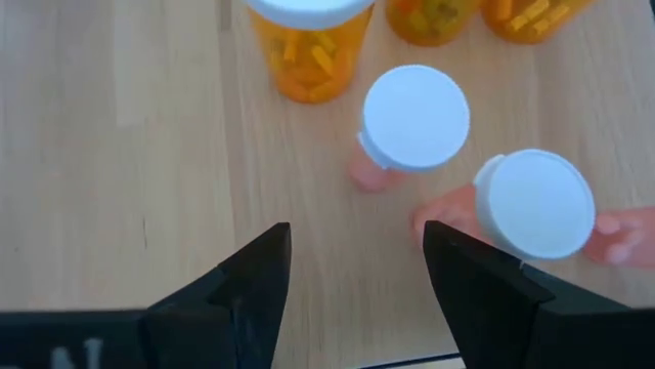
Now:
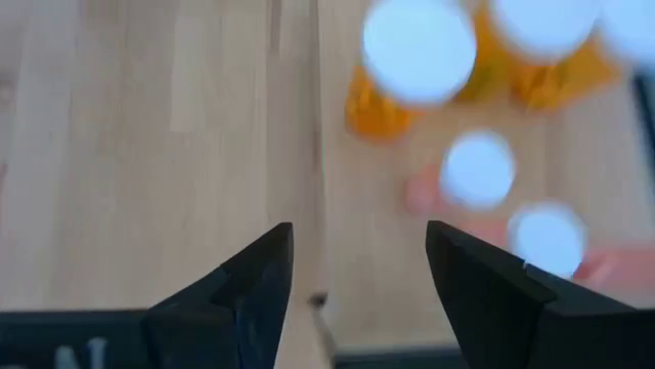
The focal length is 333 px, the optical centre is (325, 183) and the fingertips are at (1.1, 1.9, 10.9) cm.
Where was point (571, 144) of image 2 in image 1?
[570, 80]
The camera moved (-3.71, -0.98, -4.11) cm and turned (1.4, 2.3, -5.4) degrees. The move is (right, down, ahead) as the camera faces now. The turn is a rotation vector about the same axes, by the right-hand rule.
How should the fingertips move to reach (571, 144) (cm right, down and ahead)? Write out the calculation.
Same point in image 1: (570, 80)
Lens distortion: small
With the camera's turn undone = (570, 80) rotated by (-1.4, -2.3, 5.4) degrees = (556, 114)
Parallax in y = 114 - 144 = -30 px
Pixels from centre = 114 - 183 = -69 px
Depth = (focal length × move down - pixels from centre × move ahead) / parallax = (333 × (-0.98) - (-69) × (-4.11)) / (-30) = (-326.34 - 283.59) / (-30) = -609.93 / (-30) = 20.3 cm
Right of the camera ≈ 15.2 cm
Down from the camera ≈ -2.4 cm
Offset = (right, down, depth) - fingertips = (15.2, -2.4, 20.3) - (1.1, 1.9, 10.9) = (14.1, -4.3, 9.4) cm
Is that point where the fingertips would close? no
